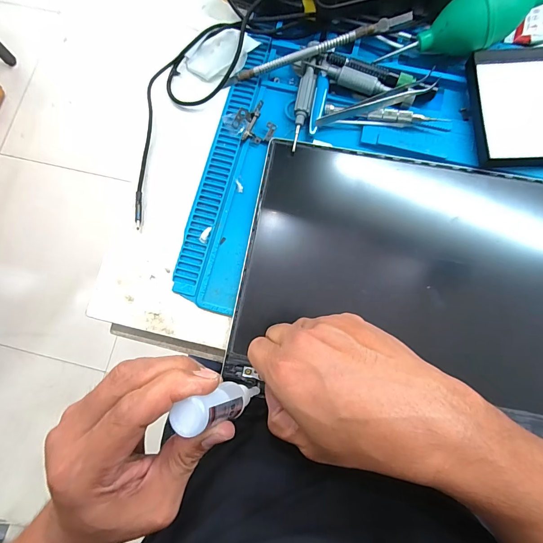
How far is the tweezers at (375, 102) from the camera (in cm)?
30.8
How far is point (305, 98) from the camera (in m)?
0.303
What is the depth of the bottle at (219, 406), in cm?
21.9
